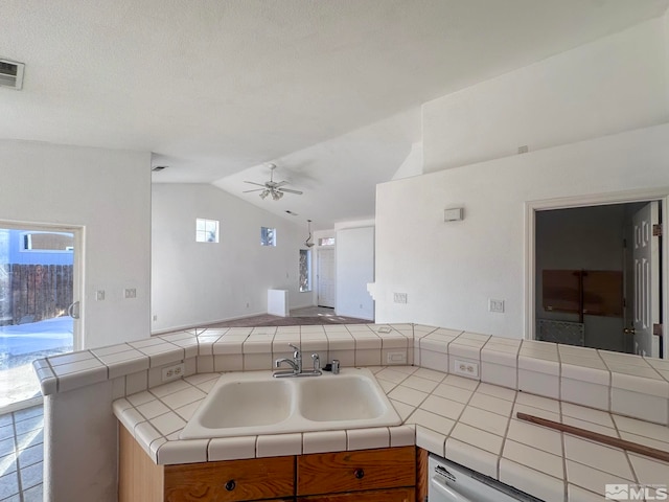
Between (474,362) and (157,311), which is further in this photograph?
(157,311)

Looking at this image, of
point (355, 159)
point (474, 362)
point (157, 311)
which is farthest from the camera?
point (157, 311)

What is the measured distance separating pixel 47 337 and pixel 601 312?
244 inches

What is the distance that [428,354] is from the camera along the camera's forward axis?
1463 millimetres

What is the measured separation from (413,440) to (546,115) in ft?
8.46

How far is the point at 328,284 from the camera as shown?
28.7 feet

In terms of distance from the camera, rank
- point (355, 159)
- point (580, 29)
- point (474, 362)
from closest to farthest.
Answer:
point (474, 362) → point (580, 29) → point (355, 159)

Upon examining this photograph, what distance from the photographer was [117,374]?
1149 mm

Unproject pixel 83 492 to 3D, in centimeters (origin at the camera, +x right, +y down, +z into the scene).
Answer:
(-98, 94, 112)

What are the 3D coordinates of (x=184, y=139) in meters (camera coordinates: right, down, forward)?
(-1.71, -1.27, 3.26)

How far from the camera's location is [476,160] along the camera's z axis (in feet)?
8.52

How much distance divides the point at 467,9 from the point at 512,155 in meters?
1.18

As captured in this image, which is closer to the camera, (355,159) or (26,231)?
(26,231)

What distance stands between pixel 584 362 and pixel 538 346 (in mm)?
221

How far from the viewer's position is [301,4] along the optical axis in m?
1.52

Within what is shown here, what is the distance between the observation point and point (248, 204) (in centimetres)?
710

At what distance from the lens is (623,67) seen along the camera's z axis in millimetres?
1980

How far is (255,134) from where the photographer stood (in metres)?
3.29

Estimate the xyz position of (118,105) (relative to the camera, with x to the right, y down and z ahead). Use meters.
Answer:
(-1.80, -1.21, 2.38)

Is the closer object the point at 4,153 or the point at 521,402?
the point at 521,402

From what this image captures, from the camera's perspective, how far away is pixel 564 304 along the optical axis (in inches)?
146

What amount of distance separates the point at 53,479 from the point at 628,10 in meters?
3.78

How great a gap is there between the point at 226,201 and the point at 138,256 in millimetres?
3443
